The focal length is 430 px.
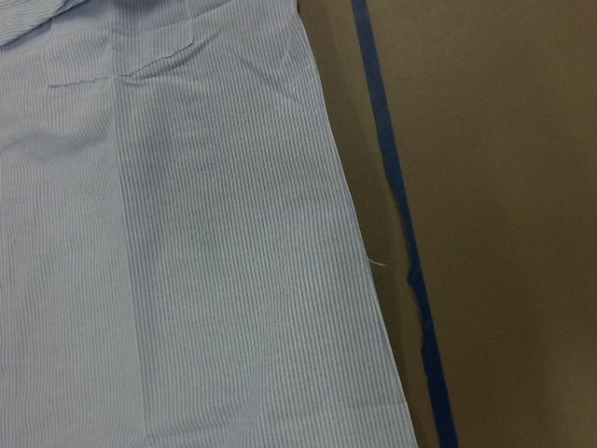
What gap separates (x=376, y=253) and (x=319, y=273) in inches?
1.45

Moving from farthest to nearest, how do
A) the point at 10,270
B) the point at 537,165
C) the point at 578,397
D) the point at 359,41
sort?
1. the point at 10,270
2. the point at 359,41
3. the point at 537,165
4. the point at 578,397

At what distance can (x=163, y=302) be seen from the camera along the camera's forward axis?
0.279 metres

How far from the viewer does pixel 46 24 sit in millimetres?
332

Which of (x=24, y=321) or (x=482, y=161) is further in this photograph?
(x=24, y=321)

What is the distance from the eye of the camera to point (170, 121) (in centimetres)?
29.8

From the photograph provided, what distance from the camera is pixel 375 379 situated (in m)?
0.243

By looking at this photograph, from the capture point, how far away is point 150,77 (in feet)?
1.001

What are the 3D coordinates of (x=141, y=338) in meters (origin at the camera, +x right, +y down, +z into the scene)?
(-0.101, 0.074, 0.276)

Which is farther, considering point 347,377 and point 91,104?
point 91,104

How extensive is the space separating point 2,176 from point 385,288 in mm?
289

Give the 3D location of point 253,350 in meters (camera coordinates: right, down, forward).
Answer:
(-0.028, 0.077, 0.261)

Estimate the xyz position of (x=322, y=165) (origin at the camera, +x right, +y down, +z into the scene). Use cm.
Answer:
(1.4, -3.5, 26.5)

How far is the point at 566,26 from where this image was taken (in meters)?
0.261

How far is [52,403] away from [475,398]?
26.4 cm

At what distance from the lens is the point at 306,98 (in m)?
0.278

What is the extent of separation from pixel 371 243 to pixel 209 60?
0.169 m

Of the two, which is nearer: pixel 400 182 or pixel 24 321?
pixel 400 182

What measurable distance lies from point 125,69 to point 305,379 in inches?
9.69

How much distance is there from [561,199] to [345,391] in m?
0.165

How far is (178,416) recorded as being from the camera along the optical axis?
0.859 feet

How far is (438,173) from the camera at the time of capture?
261mm

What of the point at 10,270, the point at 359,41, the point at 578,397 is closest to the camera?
the point at 578,397
